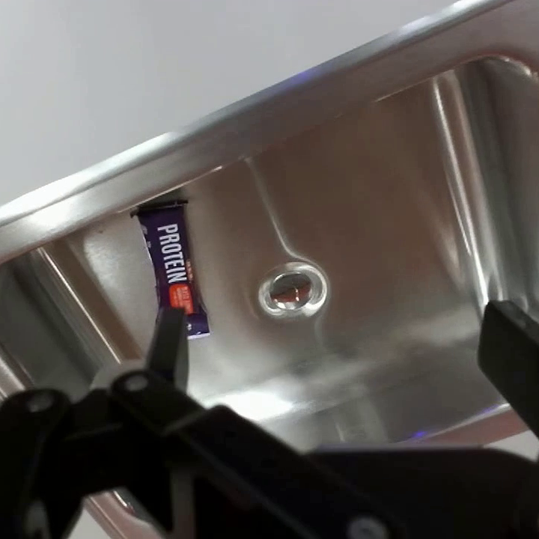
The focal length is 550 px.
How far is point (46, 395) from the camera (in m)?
0.111
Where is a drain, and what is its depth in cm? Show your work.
Pixel: (294, 287)
Endpoints: (259, 293), (327, 286)
Apparent size = sqrt((327 - 259)^2 + (293 - 286)^2) = 68 px
Actual size: about 6.7 cm
Distance = focal length * actual size / apparent size = 550 * 6.7 / 68 = 54.2 cm
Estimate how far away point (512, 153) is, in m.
0.415
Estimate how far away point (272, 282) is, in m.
0.530
